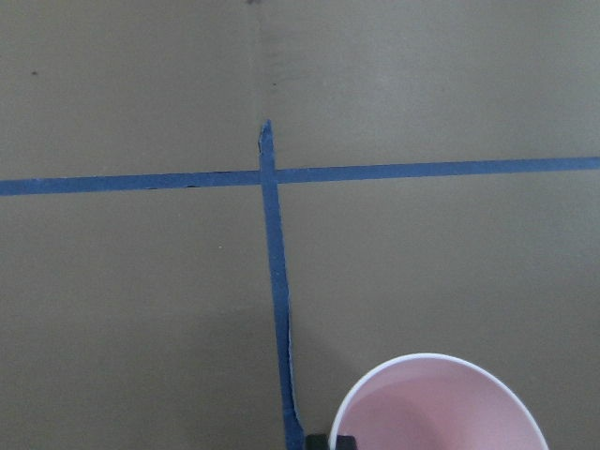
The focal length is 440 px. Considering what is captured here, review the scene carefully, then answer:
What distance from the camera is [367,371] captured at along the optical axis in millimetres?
245

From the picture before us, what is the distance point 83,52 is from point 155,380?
0.710 feet

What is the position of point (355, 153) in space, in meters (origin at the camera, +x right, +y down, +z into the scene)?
(0.037, -0.049, 0.290)

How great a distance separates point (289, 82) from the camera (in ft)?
0.994

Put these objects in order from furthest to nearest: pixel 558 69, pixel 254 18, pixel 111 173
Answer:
pixel 558 69 → pixel 254 18 → pixel 111 173

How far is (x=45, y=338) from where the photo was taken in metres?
0.227

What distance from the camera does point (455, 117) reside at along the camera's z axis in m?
0.311

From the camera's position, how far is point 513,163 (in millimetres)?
304

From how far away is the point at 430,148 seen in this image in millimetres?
299

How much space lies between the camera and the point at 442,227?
0.280m

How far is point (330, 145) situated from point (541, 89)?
0.578ft

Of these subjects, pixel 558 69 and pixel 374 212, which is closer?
pixel 374 212

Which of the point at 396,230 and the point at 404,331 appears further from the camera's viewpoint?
the point at 396,230

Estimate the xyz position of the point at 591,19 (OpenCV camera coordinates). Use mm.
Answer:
(246, -177, 367)

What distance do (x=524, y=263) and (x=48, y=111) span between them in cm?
31.5

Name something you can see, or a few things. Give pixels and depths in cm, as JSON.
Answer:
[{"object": "cup", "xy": [440, 408], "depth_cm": 21.3}]

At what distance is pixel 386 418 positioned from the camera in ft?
0.739

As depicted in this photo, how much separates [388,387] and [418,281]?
7.2 cm
